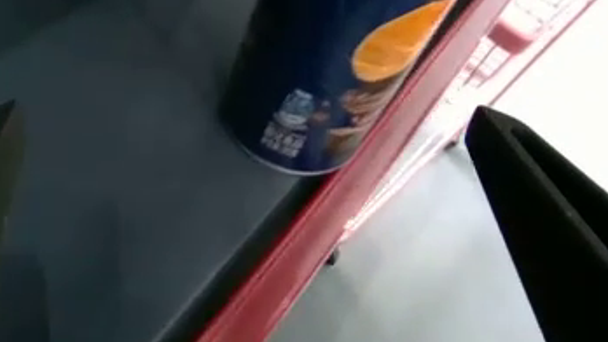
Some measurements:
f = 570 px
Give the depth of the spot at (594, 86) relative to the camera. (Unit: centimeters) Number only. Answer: 197.5
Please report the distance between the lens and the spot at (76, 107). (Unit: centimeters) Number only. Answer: 22.3
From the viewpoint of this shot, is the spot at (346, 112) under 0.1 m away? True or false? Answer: false
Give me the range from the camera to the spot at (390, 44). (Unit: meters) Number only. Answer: 0.197
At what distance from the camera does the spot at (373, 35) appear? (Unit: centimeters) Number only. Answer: 19.1
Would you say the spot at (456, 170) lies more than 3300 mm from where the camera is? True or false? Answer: false
